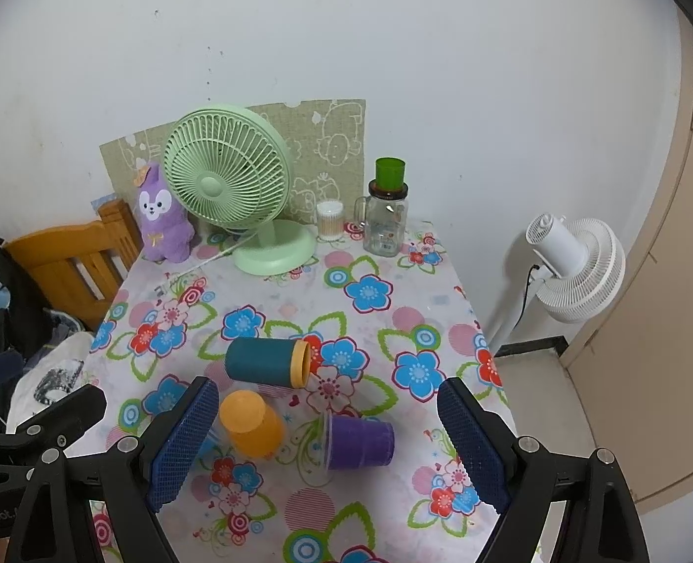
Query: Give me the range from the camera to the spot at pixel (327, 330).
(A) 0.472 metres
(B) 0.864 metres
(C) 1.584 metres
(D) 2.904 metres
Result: A
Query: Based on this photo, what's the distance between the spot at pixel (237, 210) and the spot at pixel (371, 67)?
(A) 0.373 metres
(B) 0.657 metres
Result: A
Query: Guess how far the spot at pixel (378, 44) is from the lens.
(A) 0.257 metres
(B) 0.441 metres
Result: B
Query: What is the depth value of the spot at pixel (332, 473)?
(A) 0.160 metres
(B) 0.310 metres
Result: B
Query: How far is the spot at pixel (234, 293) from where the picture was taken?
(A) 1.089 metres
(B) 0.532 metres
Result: B
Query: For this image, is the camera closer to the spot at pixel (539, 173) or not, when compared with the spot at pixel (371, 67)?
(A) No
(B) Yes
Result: A
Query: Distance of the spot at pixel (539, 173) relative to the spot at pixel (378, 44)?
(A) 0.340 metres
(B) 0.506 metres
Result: B
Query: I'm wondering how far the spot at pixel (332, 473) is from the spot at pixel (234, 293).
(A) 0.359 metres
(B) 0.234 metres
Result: A
